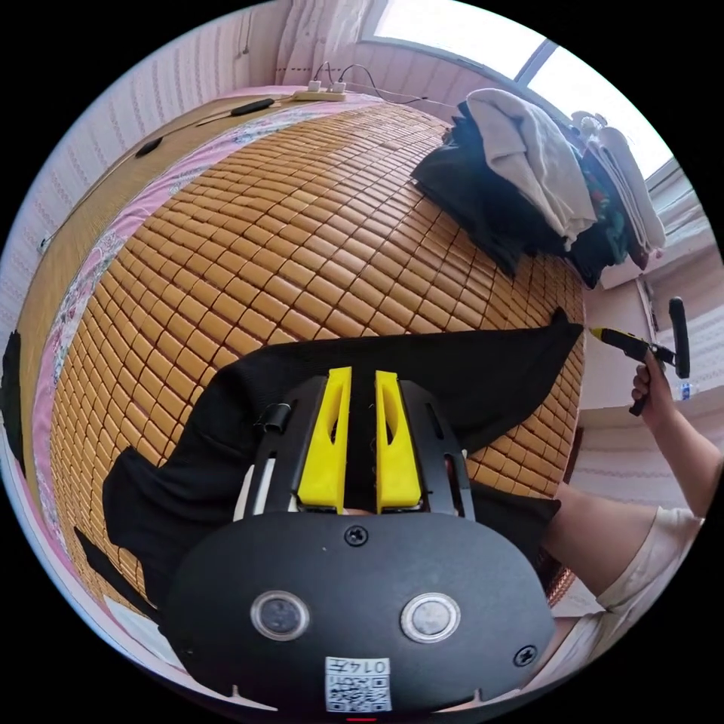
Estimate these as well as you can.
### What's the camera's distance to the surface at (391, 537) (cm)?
Maybe 4.5 centimeters.

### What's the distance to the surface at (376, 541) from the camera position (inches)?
1.8 inches, roughly.

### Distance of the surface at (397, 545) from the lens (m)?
The surface at (397, 545) sits about 0.043 meters away.

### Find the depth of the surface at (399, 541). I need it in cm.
4.4 centimeters from the camera.

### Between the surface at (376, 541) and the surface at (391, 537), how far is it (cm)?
Just about 0.4 centimeters.

